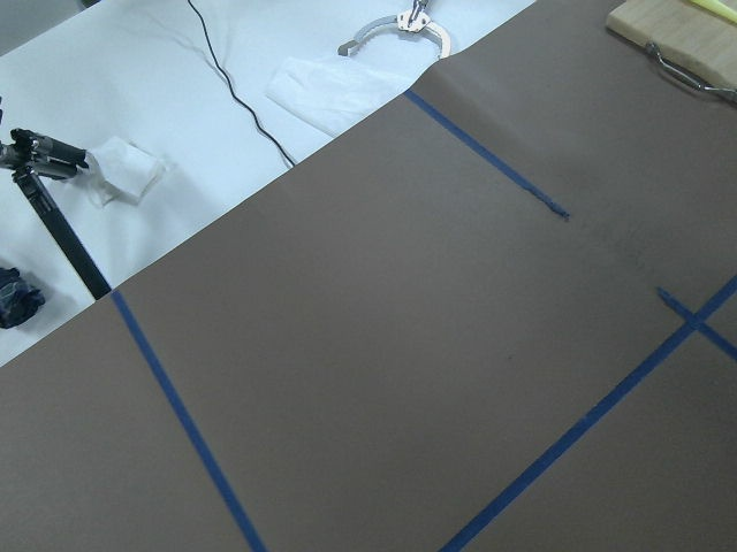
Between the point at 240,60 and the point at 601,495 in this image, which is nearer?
the point at 601,495

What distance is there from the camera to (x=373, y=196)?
578 millimetres

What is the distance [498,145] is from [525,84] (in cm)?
9.7

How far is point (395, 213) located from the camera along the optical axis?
563 millimetres

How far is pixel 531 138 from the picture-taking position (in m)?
0.586

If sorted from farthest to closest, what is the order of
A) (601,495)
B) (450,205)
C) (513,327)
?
(450,205), (513,327), (601,495)

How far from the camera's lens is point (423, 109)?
627 millimetres

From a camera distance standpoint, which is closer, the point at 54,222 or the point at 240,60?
the point at 54,222

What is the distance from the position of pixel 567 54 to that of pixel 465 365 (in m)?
0.409

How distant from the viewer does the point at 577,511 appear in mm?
411

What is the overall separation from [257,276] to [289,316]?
2.38 inches

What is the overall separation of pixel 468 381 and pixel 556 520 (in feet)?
0.415

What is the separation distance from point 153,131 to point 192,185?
134mm

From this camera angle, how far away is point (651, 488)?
412 mm

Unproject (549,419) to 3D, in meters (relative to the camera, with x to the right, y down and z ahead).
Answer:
(0.150, 0.117, 0.446)

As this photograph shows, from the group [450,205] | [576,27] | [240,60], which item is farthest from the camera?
[240,60]

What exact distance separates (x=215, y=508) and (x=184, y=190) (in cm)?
46.3

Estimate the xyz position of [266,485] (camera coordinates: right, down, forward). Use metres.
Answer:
(-0.086, 0.174, 0.450)

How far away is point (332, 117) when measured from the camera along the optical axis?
0.781 m

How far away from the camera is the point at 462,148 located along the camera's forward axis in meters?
0.592

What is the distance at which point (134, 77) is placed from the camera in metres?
0.878

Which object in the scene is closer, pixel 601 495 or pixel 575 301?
pixel 601 495

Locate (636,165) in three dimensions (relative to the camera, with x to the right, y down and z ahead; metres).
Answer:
(0.276, -0.118, 0.552)
